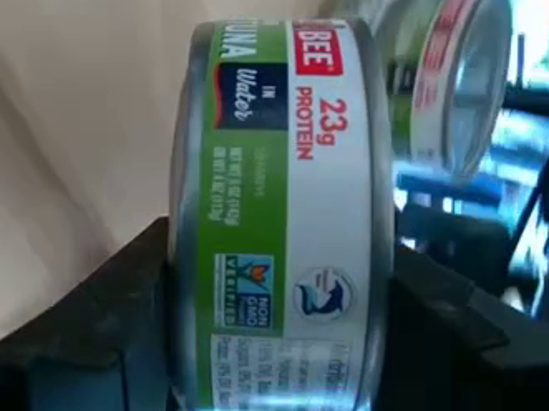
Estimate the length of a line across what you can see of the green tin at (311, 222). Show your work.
Actual span ≈ 3.3 cm
Endpoints: (169, 216), (391, 226)
Span in the image = √((391 - 169)² + (226 - 216)²) = 222 px
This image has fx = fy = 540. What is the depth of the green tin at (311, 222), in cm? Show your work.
Distance from the camera = focal length · actual span / span in the image = 540 · 3.3 / 222 = 8.0 cm
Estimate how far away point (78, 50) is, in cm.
15.3
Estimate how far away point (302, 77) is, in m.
0.086
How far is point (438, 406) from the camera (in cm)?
6.8
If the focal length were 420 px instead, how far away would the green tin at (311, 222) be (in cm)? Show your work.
Distance from the camera = focal length · actual span / span in the image = 420 · 3.3 / 222 = 6.2 cm
